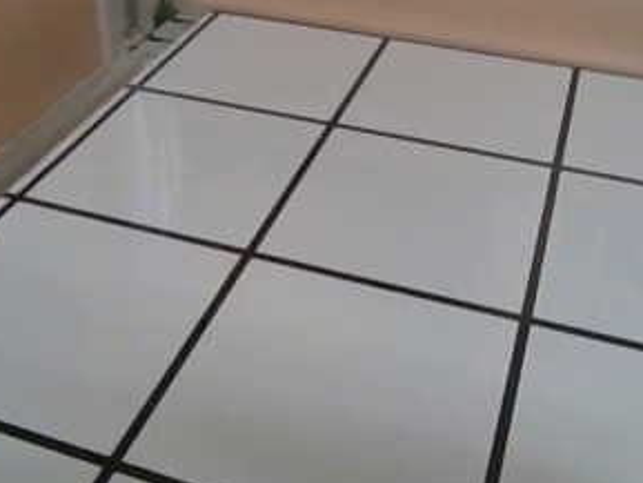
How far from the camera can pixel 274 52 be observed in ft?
1.507

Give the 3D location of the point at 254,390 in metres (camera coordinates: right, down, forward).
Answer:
(-0.021, 0.045, 0.270)

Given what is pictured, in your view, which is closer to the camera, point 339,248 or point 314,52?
point 339,248

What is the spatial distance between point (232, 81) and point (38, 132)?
9.7cm

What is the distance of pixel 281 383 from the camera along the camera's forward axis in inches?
10.76

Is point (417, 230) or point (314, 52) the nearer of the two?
point (417, 230)

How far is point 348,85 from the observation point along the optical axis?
431mm

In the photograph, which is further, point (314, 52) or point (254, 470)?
point (314, 52)

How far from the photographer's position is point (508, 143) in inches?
15.39

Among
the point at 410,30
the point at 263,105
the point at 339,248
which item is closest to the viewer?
the point at 339,248

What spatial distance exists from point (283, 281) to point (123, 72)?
197mm

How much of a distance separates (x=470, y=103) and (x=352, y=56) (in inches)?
2.89

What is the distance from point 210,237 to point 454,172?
10.9 cm

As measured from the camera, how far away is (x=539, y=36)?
0.473m

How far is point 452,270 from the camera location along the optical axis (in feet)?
1.049

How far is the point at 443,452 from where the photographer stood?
25.4 cm

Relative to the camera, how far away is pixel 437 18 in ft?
1.617

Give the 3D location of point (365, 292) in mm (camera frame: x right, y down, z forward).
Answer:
(15, 17, 308)

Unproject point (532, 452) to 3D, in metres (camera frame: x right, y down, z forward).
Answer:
(0.059, 0.059, 0.256)

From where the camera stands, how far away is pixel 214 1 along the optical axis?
538 millimetres

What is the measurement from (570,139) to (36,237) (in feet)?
0.765

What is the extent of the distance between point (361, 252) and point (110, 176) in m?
0.113

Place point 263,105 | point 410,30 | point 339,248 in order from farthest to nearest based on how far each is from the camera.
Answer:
1. point 410,30
2. point 263,105
3. point 339,248
